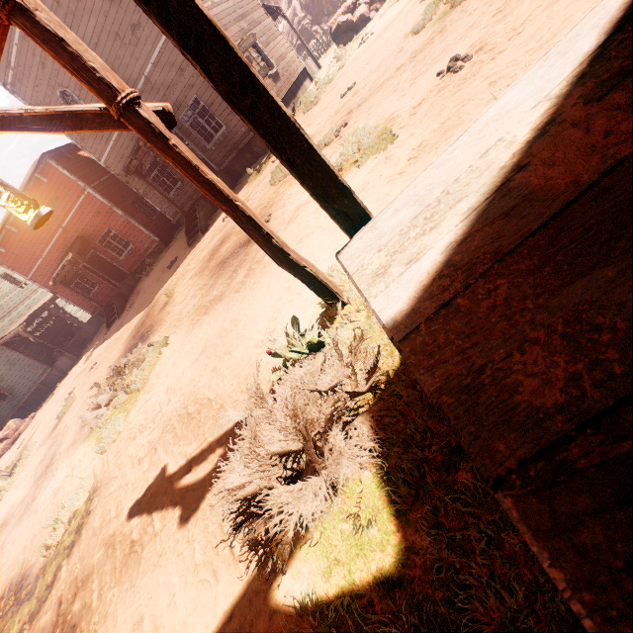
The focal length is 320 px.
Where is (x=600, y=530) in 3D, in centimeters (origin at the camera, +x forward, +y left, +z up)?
(47, -42, -32)

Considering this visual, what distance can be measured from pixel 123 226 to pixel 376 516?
819 inches

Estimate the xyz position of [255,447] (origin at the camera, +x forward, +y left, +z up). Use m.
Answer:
(2.36, 0.45, -0.98)

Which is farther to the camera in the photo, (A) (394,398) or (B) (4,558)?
(B) (4,558)

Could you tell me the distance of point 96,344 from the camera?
17828mm

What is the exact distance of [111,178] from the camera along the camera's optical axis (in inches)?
729

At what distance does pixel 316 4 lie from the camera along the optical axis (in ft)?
76.3

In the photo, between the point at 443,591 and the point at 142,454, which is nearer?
the point at 443,591

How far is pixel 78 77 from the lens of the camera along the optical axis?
1924 mm

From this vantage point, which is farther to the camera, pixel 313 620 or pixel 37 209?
pixel 37 209

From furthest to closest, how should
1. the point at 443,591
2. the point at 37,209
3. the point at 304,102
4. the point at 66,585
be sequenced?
the point at 304,102, the point at 66,585, the point at 37,209, the point at 443,591

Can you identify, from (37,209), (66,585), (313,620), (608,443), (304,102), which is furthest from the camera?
(304,102)

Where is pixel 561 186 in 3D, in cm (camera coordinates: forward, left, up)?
(87, -67, 36)

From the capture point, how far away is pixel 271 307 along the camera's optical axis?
4.34 metres

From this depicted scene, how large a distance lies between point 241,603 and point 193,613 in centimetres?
55

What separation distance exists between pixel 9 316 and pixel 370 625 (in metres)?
29.4

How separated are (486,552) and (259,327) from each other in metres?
3.37

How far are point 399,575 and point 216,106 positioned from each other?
50.4 ft

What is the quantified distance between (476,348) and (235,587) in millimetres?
2384

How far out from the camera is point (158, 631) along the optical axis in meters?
2.37

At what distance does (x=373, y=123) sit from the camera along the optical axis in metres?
5.98

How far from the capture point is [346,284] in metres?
3.33

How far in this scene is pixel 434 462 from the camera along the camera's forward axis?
1687mm
